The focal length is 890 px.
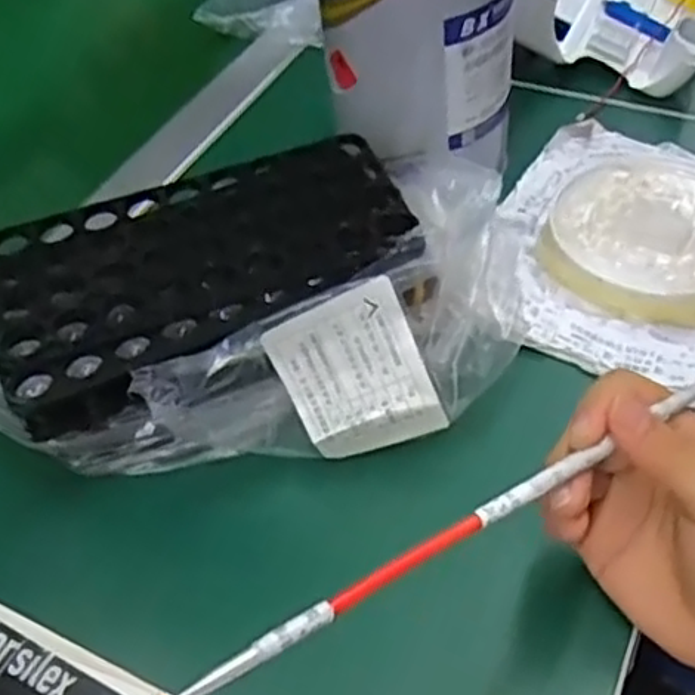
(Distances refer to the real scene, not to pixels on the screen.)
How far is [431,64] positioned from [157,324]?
199 mm

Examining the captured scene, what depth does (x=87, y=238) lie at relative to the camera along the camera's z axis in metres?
0.439

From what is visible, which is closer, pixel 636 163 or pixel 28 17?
pixel 636 163

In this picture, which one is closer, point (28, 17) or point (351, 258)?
point (351, 258)

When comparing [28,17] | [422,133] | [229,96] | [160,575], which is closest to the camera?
[160,575]

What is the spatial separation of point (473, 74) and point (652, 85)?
184 millimetres

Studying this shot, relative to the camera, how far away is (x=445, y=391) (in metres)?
0.407

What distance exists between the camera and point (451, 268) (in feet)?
1.402

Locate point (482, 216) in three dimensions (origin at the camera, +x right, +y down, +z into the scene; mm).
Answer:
(63, -61, 413)

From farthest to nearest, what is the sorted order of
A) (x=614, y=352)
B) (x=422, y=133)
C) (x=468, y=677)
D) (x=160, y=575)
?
(x=422, y=133) → (x=614, y=352) → (x=160, y=575) → (x=468, y=677)

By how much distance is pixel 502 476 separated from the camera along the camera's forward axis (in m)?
0.412

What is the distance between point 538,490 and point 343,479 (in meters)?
0.137

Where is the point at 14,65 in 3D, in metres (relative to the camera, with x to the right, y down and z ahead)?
(-0.422, -0.358, 1.161)

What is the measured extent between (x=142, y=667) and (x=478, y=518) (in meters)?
0.168

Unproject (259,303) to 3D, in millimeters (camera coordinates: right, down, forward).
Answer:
(-39, -20, 402)

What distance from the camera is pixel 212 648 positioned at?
373mm

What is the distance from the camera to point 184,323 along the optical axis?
15.74 inches

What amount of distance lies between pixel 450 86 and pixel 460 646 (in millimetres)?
287

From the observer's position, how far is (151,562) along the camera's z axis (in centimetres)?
40.0

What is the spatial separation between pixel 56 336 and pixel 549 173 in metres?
0.310

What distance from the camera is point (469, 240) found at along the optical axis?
0.419 m

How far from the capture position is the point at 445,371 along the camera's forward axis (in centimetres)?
40.7

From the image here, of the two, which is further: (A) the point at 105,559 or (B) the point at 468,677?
(A) the point at 105,559
